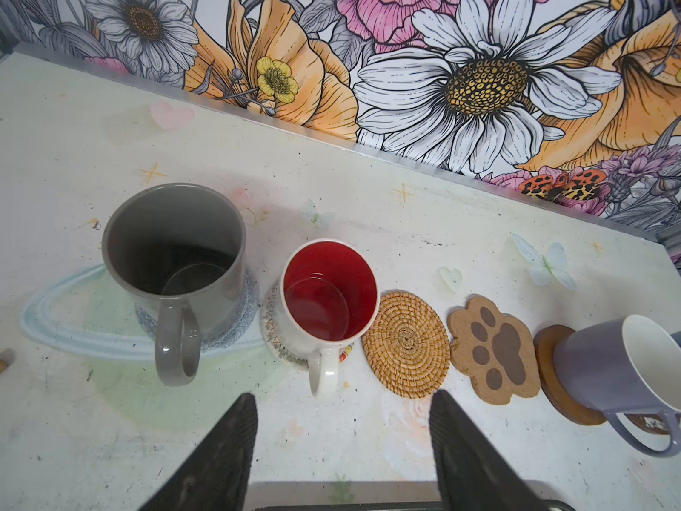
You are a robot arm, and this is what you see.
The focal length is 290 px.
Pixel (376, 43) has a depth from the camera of 0.35m.
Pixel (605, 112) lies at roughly 0.40m from the camera.
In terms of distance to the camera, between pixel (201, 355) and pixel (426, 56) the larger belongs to pixel (426, 56).
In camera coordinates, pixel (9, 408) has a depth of 0.22m.
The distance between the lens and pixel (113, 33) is 0.37m.
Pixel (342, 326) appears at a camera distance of 0.30m.
